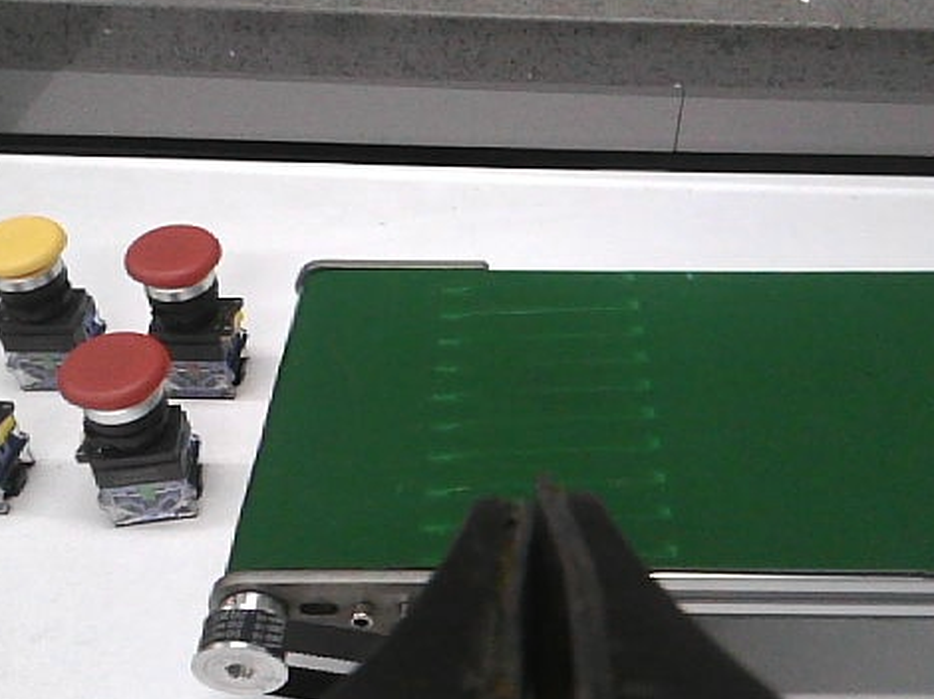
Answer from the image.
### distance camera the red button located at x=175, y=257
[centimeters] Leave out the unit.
40.2

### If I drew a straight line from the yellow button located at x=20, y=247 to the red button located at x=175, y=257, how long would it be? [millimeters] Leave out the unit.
64

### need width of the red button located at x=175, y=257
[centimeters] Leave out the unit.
3.7

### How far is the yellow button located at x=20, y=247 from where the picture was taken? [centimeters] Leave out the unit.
40.4

